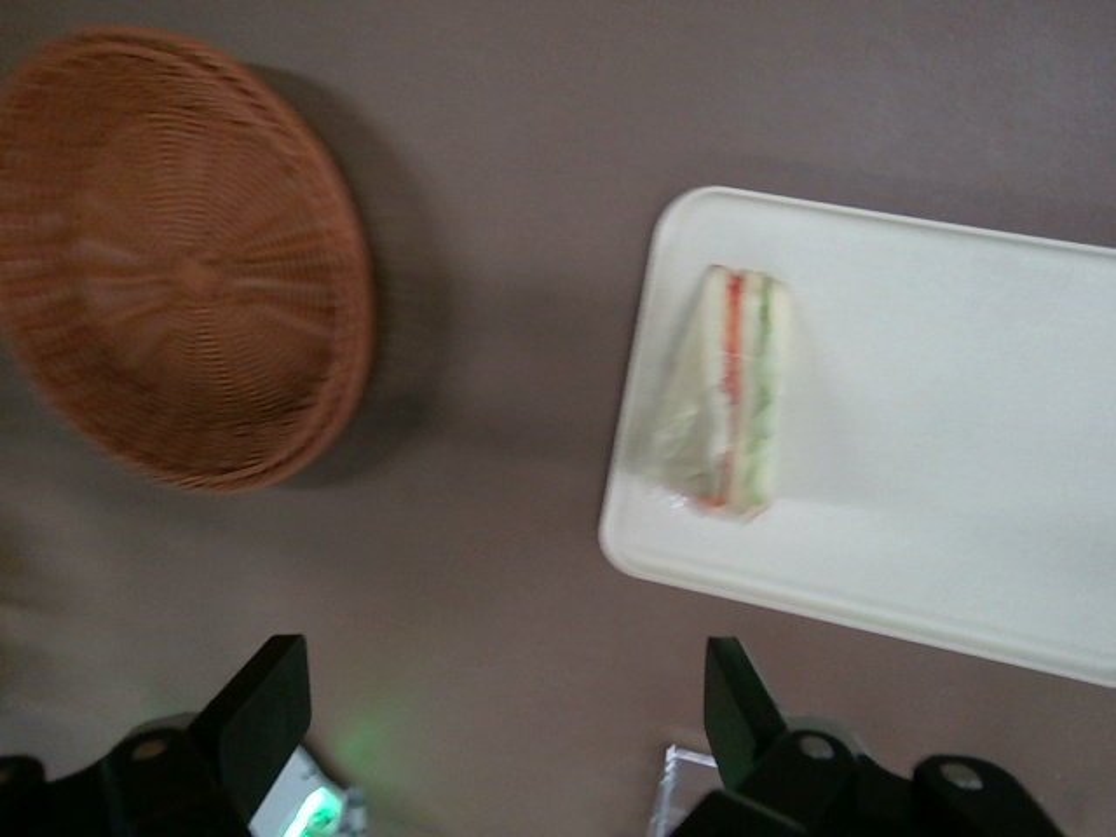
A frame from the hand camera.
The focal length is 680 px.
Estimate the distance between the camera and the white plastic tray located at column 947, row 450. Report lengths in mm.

419 mm

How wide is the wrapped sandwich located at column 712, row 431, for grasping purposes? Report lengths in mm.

71 mm

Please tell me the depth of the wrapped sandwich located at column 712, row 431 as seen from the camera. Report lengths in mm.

445 mm

